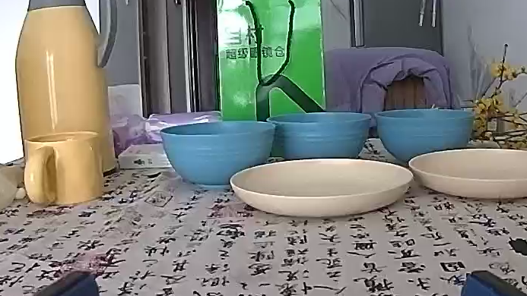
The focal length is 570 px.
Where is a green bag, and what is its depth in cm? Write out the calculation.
Position in the image: (269, 33)
Endpoints: (218, 57), (322, 52)
Size in pixels = √((322 - 218)² + (57 - 52)²) = 104 px
True size ≈ 16.7 cm
Distance = focal length · true size / size in pixels = 570 · 16.7 / 104 = 91.5 cm
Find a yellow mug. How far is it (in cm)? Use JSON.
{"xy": [62, 170], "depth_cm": 62.1}
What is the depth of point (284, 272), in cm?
40.8
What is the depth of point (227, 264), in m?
0.431
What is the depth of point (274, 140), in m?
0.713
